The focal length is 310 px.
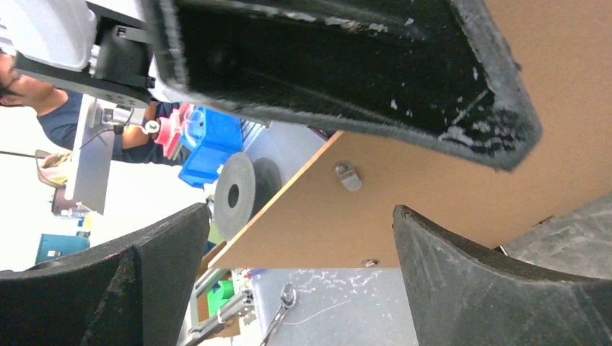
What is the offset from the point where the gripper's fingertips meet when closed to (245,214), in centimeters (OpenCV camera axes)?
(-13.1, 7.0, 50.0)

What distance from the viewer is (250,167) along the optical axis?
0.671m

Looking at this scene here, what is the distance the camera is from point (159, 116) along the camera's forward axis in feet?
4.619

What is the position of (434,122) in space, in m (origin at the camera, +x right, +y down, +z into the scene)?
(0.027, -0.011, 0.070)

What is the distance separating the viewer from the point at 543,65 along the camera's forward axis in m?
0.140

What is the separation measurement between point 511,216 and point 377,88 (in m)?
0.271

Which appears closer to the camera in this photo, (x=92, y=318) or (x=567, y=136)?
(x=92, y=318)

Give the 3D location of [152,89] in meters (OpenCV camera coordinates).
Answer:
(-0.186, -0.096, 0.365)

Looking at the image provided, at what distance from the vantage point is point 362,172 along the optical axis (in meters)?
0.172

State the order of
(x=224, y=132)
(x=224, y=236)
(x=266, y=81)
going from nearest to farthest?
(x=266, y=81)
(x=224, y=236)
(x=224, y=132)

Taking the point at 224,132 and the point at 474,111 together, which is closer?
the point at 474,111

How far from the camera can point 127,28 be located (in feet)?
1.150

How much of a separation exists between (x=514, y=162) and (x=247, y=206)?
61.5 cm

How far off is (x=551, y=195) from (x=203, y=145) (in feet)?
2.406

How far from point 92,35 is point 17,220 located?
2668 mm

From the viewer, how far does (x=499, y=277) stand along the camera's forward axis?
2.59 inches

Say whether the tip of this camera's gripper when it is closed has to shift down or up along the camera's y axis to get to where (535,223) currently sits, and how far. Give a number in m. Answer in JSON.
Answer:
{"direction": "down", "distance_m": 0.034}

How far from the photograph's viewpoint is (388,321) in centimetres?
42.6

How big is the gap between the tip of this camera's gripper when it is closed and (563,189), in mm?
238

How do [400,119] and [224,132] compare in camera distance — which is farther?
[224,132]

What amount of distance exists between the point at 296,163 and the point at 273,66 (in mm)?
584

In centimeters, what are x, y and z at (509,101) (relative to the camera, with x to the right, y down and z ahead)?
(3.9, -1.4, 6.1)

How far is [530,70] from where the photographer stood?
0.141 metres

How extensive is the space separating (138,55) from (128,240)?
33.6 cm

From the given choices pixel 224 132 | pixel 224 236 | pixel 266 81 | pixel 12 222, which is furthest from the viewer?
pixel 12 222

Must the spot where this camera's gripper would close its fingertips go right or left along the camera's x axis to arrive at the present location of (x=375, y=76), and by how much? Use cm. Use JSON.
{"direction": "right", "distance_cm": 2.0}

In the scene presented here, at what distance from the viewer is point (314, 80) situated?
0.244 ft
